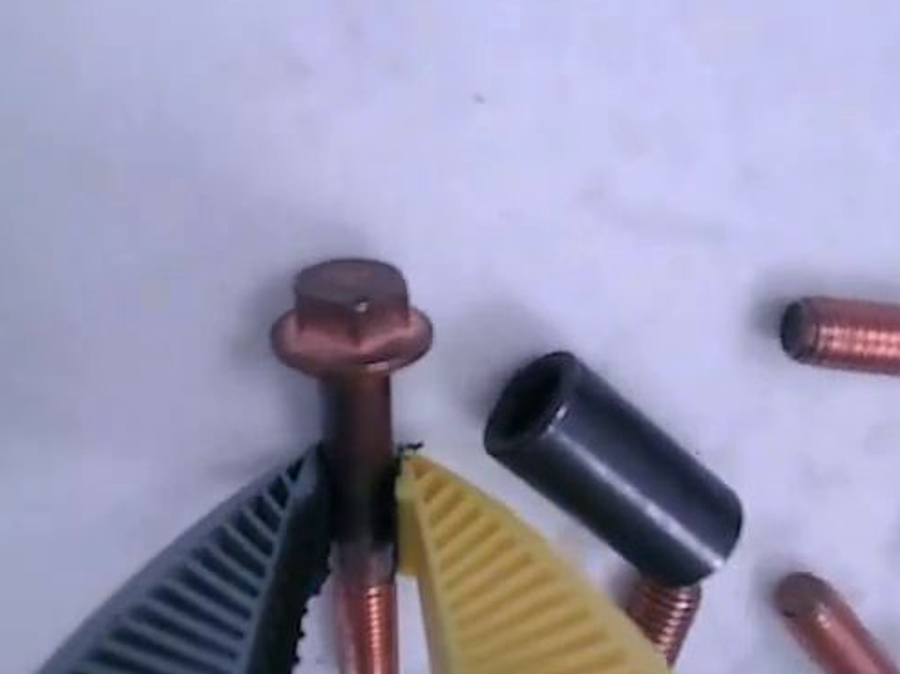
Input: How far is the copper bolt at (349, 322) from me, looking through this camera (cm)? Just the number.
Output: 10
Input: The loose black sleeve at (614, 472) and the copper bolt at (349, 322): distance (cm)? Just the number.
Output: 4
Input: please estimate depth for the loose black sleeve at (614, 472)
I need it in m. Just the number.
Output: 0.11
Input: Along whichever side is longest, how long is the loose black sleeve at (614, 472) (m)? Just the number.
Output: 0.04
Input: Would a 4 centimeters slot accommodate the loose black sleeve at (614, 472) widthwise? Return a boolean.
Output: true
